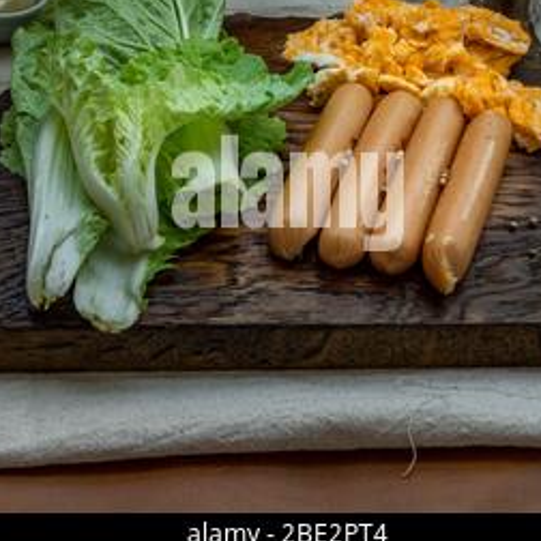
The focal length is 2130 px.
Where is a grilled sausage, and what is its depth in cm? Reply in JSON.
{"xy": [466, 200], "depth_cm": 97.3}
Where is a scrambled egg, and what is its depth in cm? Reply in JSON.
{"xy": [430, 59], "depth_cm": 105.7}
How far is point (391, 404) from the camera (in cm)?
94.0
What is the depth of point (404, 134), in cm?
101.3
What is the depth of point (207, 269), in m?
0.963
